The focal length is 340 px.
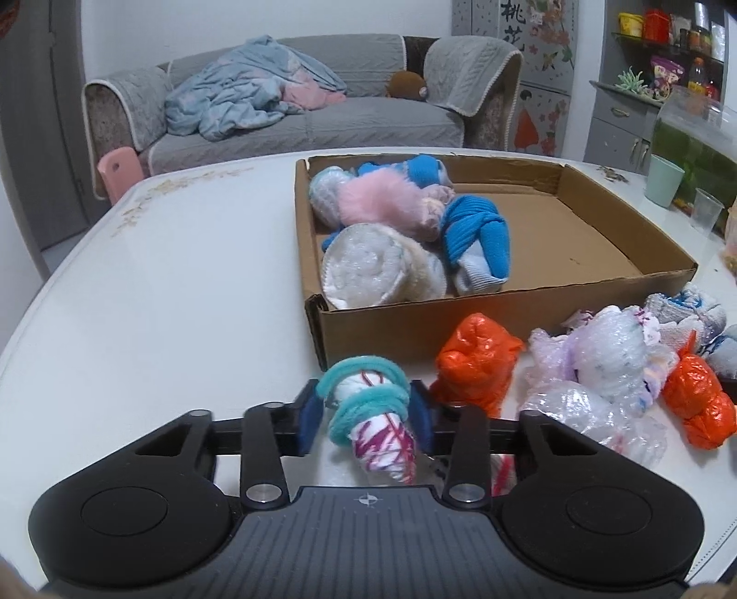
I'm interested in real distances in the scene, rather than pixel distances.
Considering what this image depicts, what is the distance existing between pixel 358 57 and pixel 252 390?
5.593 feet

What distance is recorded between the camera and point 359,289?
15.6 cm

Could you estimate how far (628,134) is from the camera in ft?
3.35

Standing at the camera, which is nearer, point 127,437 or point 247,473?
point 247,473

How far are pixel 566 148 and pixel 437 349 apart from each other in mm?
1829

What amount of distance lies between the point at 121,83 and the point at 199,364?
4.134 ft

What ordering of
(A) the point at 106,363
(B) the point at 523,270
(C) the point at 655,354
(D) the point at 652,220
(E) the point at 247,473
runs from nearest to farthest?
(E) the point at 247,473 < (C) the point at 655,354 < (A) the point at 106,363 < (B) the point at 523,270 < (D) the point at 652,220

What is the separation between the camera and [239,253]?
10.77 inches

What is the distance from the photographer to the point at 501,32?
1.02 metres

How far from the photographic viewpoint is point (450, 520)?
0.05 m

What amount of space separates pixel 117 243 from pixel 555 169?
521 mm

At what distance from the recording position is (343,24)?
1.26 meters

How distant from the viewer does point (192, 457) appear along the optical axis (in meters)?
0.07

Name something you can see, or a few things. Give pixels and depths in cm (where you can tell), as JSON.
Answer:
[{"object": "cardboard box", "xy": [507, 314], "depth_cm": 17.1}, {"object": "grey sofa", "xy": [301, 120], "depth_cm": 107.5}, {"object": "clear cup", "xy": [707, 214]}]

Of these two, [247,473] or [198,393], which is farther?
[198,393]

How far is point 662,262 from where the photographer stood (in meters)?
0.23

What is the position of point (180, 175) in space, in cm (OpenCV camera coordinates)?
(-29.1, -21.5, 44.8)

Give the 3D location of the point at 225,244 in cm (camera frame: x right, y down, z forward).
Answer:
(-12.8, -6.3, 28.6)
